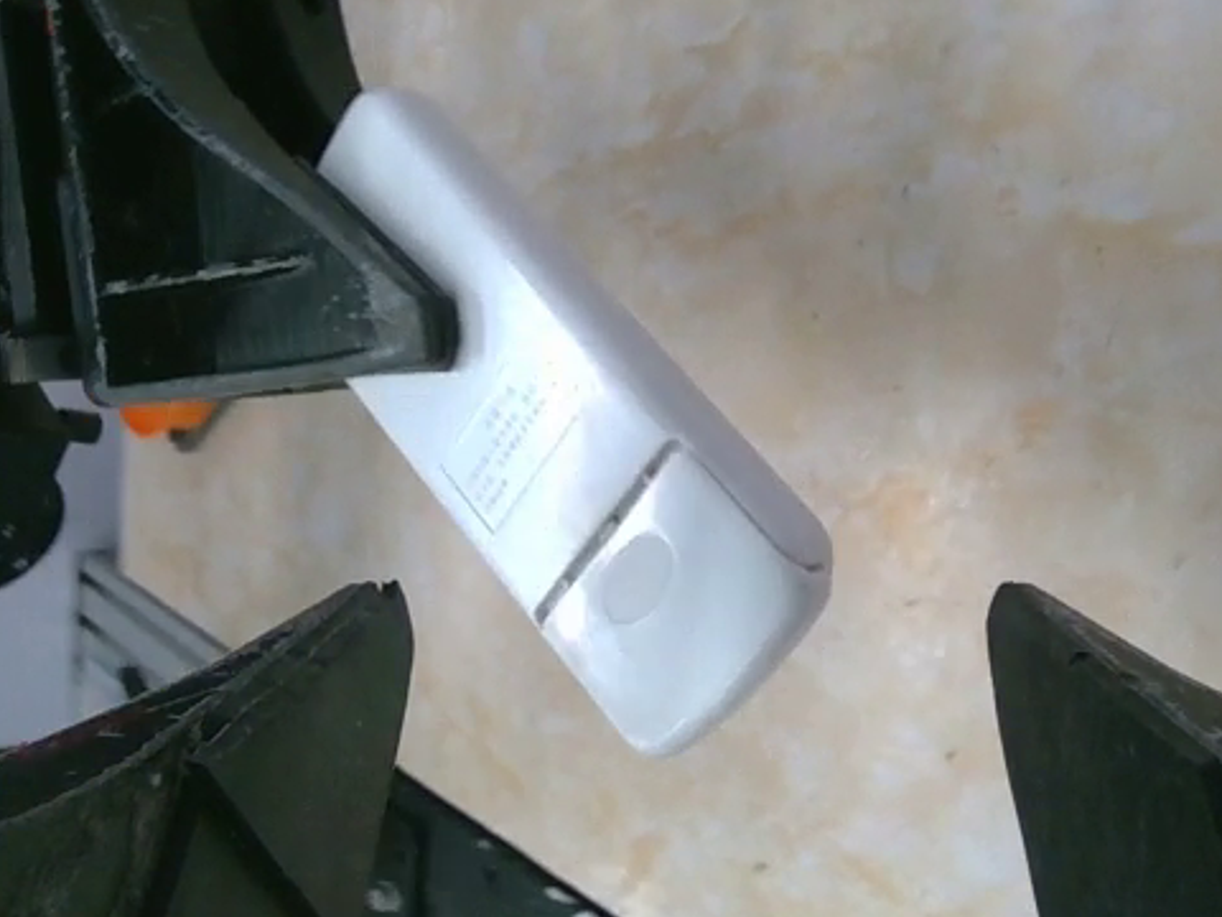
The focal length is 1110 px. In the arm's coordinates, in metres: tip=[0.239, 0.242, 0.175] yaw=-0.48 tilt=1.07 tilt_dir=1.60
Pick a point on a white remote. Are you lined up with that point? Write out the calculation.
White remote: pixel (655, 546)
Going straight down, the gripper lands at: (823, 583)
Error right in the picture ≈ -0.029 m
Error up in the picture ≈ 0.005 m
Picture right, in the arm's axes = (cos(yaw), sin(yaw)) = (cos(-0.48), sin(-0.48)) = (0.887, -0.462)
Picture up, in the arm's axes = (-sin(yaw), cos(yaw)) = (0.462, 0.887)
Move = error right * picture right + error up * picture up = -0.029 * (0.887, -0.462) + 0.005 * (0.462, 0.887) = (-0.023, 0.018) m
Goal = tip + move = (0.239, 0.242) + (-0.023, 0.018) = (0.216, 0.260) m
Length of the move = sqrt((-0.023)^2 + 0.018^2) = 0.029 m
Lined up (within 0.02 m)? 0.029 >= 0.02, so no
